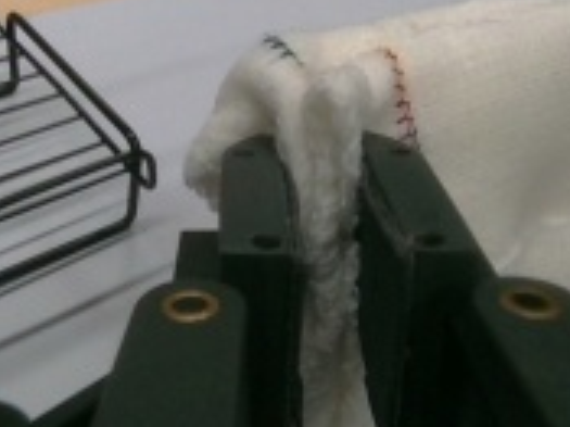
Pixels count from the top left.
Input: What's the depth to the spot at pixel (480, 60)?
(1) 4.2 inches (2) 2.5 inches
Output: 1
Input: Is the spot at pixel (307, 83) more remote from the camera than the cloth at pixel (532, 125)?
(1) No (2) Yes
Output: 1
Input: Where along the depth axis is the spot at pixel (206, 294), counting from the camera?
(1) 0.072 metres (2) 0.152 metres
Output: 1
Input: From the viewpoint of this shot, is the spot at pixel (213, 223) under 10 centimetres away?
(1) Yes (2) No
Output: 2
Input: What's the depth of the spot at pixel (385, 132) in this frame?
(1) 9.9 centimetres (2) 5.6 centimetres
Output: 1
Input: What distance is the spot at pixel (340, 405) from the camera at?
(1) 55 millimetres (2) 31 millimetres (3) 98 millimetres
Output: 3
